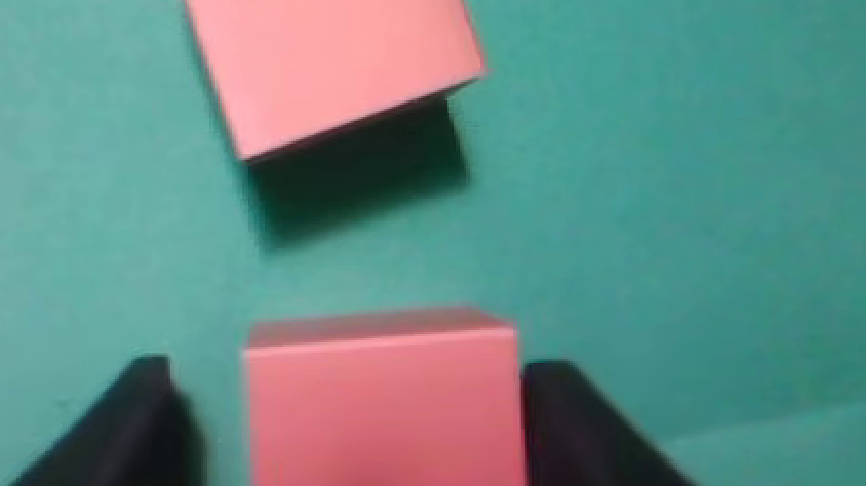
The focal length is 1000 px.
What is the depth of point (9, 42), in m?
0.135
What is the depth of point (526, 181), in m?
0.139
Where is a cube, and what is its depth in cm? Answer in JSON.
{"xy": [388, 462], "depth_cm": 10.6}
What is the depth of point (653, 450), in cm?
9.8
